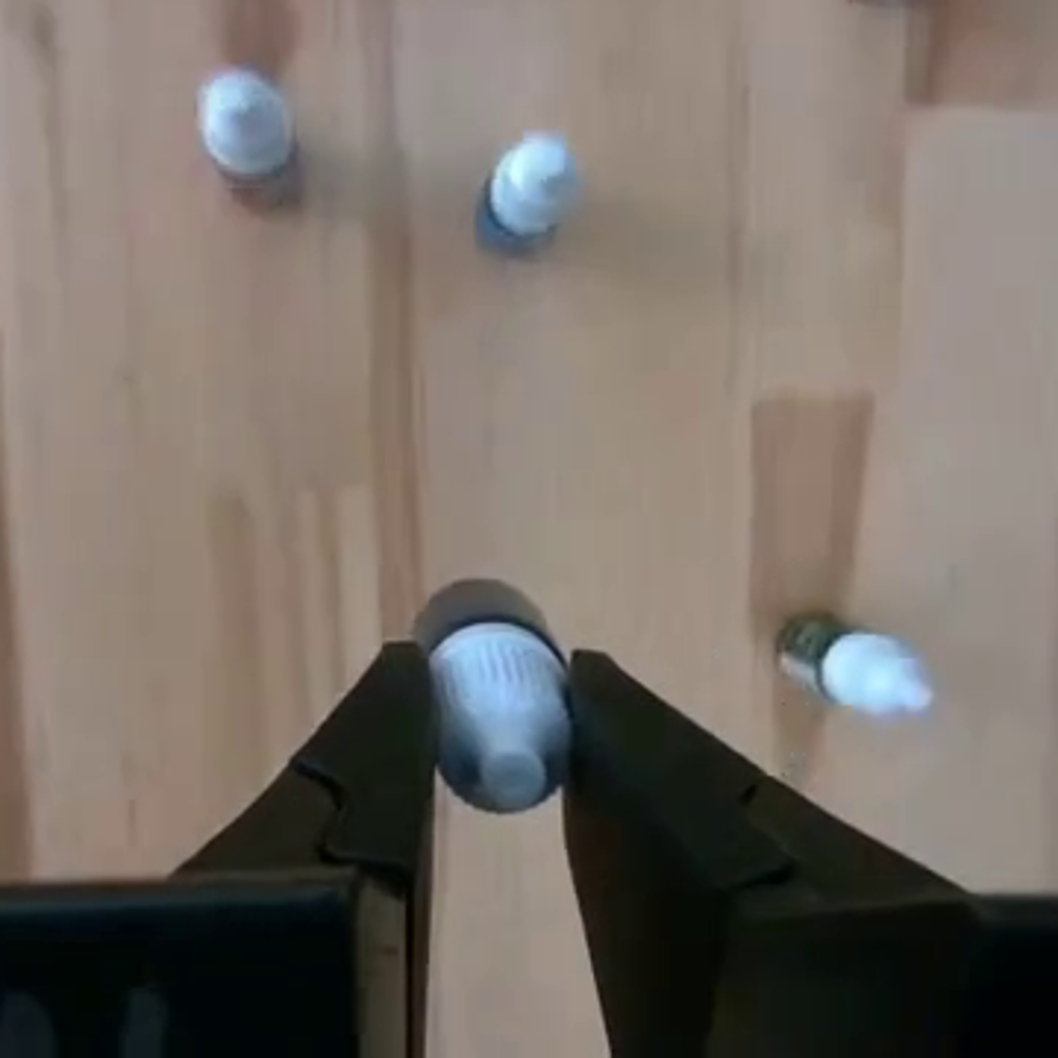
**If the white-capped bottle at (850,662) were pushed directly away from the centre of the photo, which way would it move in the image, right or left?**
right

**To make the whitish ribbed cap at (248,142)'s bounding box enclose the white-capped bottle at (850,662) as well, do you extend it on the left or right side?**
right

